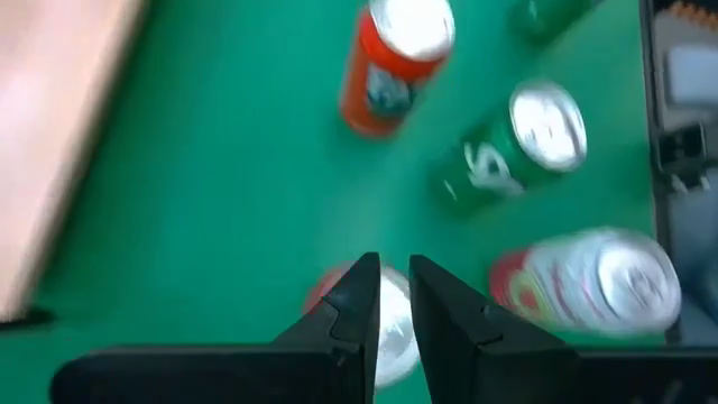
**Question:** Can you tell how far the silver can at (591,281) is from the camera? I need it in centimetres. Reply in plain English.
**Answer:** The estimated depth of the silver can at (591,281) from the camera is 21.3 cm.

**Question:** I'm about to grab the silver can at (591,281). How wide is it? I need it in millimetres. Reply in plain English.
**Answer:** The span of the silver can at (591,281) from edge to edge is 62 mm.

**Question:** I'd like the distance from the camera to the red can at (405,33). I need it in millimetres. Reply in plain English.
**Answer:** Measured from the camera, the red can at (405,33) is 224 mm away.

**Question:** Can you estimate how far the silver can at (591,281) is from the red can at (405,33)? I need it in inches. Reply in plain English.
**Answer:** The direct distance between the red can at (405,33) and the silver can at (591,281) works out to 7.4 in.

